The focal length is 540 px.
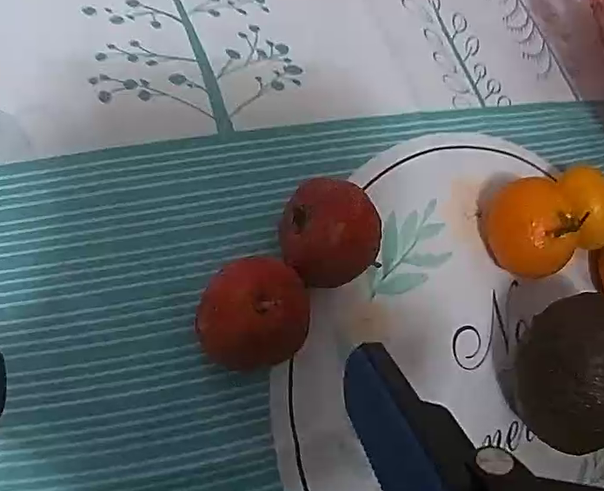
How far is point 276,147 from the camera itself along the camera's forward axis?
7.70 inches

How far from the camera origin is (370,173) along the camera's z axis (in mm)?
205

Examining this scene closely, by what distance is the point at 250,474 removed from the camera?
6.19 inches

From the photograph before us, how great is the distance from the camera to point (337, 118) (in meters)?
0.209

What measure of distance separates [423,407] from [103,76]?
15.9 cm

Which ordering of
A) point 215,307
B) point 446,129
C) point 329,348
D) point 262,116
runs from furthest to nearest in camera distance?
point 446,129
point 262,116
point 329,348
point 215,307

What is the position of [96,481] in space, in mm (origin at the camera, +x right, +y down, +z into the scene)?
(-58, 72, 141)

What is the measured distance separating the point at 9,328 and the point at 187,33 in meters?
0.133

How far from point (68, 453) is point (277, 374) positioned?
0.070m

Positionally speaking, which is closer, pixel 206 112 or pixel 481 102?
pixel 206 112

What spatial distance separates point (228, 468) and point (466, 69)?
204 mm

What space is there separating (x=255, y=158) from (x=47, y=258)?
0.268 ft

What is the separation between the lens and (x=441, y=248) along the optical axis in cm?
20.5

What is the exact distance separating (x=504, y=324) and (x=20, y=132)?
0.199 metres

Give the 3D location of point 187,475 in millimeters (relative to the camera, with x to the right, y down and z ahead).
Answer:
(-32, 71, 151)

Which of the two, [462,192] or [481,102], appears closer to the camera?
[462,192]

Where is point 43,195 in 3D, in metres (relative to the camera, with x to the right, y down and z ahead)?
(-0.085, -0.016, 0.162)

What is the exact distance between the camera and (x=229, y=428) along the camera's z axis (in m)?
0.159

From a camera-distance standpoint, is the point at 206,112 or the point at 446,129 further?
the point at 446,129

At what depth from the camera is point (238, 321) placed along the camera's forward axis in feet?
0.473

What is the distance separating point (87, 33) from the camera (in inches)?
7.32

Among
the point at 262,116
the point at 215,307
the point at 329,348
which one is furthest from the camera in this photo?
the point at 262,116

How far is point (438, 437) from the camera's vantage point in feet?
0.288
